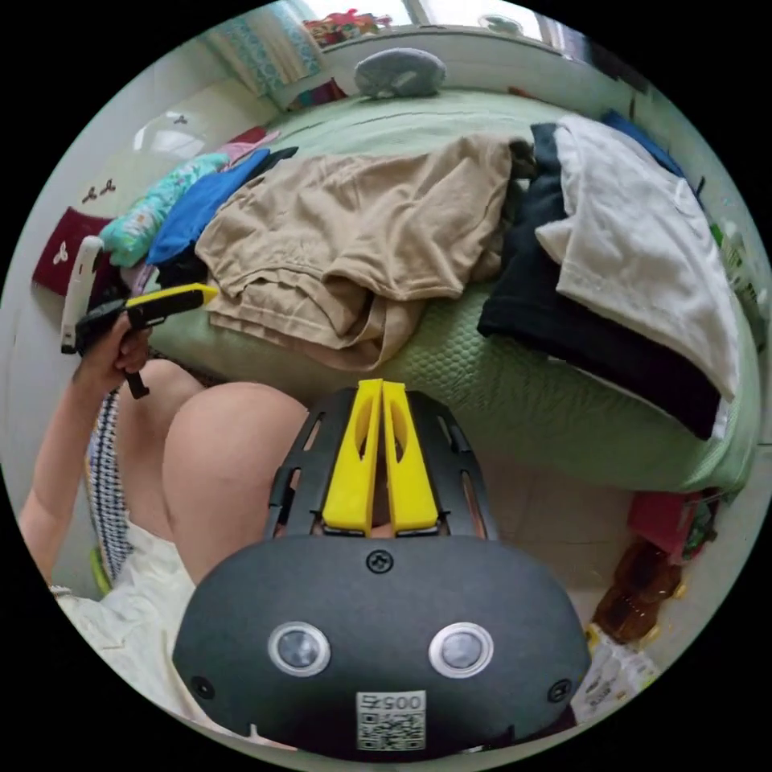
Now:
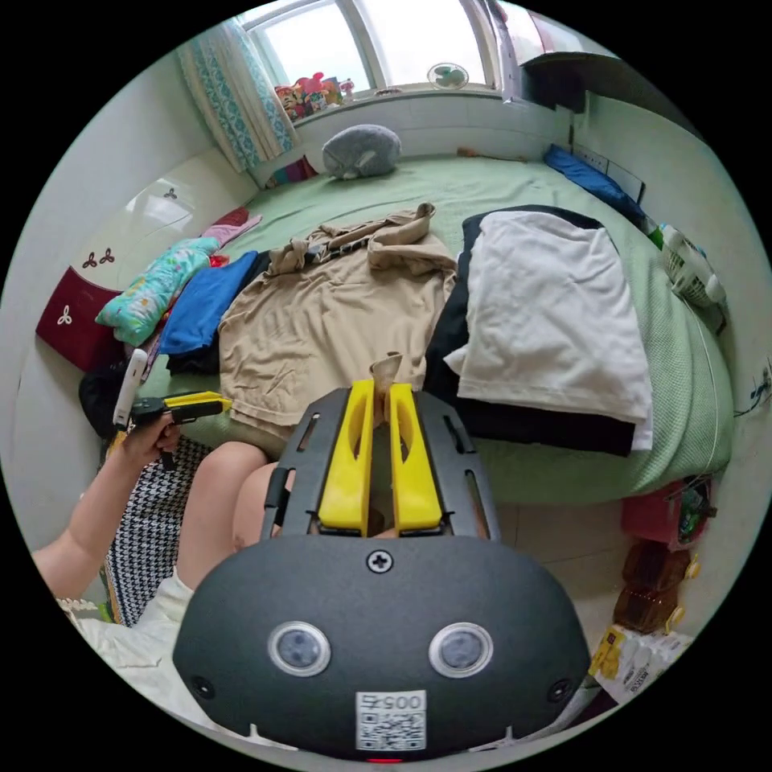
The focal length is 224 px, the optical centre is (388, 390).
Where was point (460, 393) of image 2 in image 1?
[561, 286]
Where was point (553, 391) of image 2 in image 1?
[675, 319]
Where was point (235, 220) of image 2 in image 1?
[250, 138]
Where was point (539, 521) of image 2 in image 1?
[557, 495]
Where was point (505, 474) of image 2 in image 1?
[585, 432]
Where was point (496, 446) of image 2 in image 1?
[587, 387]
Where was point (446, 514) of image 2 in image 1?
on the gripper
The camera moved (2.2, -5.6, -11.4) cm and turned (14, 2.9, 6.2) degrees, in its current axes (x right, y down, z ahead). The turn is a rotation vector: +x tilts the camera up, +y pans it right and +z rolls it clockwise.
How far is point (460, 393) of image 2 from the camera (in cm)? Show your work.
Match in image 1: (561, 286)
Lens distortion: too large to triangulate
Depth by eye ≈ 24.8 cm
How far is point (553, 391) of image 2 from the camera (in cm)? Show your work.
Match in image 1: (675, 319)
Lens distortion: too large to triangulate
Depth by eye ≈ 20.9 cm
